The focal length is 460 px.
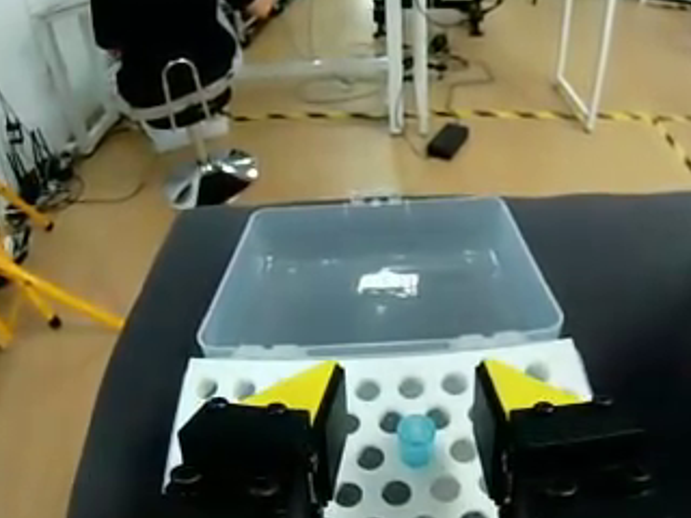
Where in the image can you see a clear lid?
(381,275)

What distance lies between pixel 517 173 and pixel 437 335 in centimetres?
145.9

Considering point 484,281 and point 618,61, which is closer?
point 484,281

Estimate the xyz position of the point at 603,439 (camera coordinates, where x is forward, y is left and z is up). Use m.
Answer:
(0.071, -0.046, -0.035)

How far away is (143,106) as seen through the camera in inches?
47.81

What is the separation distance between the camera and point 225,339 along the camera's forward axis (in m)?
0.186

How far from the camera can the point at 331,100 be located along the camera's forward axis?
201.8cm

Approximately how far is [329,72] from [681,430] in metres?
2.002

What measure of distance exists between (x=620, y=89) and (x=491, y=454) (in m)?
2.405

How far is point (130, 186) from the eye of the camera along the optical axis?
5.639 ft

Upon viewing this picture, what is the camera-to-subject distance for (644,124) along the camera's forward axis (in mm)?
1658

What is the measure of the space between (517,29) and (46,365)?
3.022 metres

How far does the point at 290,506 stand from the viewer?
72mm

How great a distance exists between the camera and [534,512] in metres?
0.064

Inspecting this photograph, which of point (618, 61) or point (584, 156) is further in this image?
point (618, 61)

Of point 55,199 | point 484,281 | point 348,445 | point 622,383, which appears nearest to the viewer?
point 348,445

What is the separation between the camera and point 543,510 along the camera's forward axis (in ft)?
0.208

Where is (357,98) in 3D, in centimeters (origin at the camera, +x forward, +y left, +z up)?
(200.9, -4.5, 73.1)
